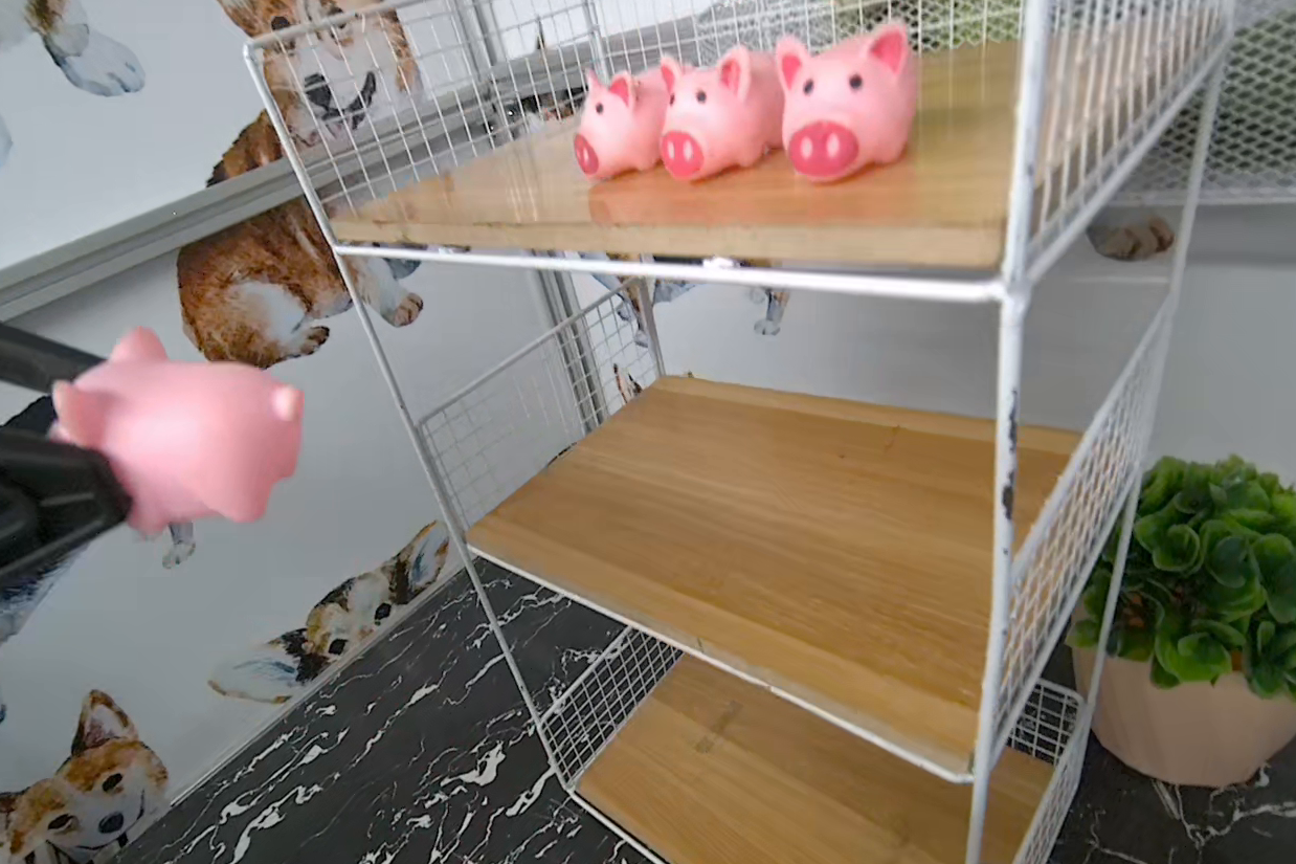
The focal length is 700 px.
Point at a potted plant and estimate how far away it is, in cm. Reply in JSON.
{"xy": [1255, 608], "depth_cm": 34.2}
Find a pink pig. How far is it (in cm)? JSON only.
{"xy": [851, 89], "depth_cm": 17.2}
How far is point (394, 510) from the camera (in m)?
0.822
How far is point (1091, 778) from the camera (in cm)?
46.5
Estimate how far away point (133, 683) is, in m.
0.679
